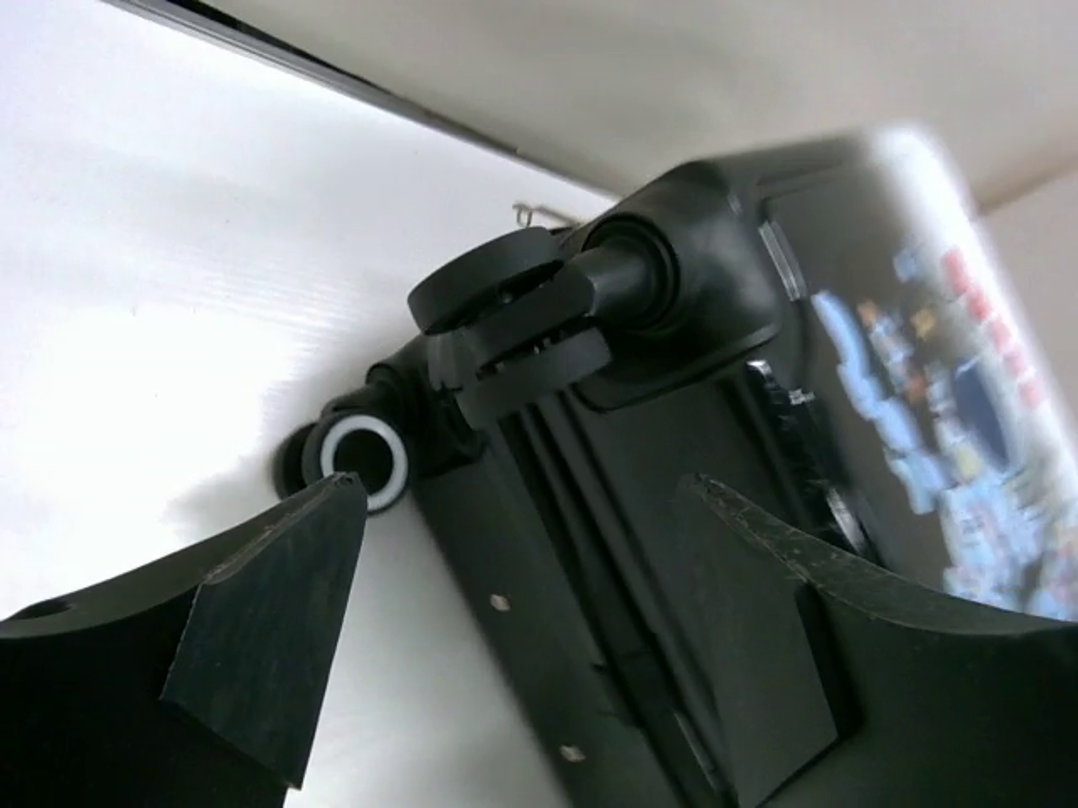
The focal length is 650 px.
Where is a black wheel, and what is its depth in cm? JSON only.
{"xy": [469, 281], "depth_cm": 19.9}
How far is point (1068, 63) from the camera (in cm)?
54.4
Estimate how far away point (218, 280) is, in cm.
34.4
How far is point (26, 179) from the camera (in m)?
0.300
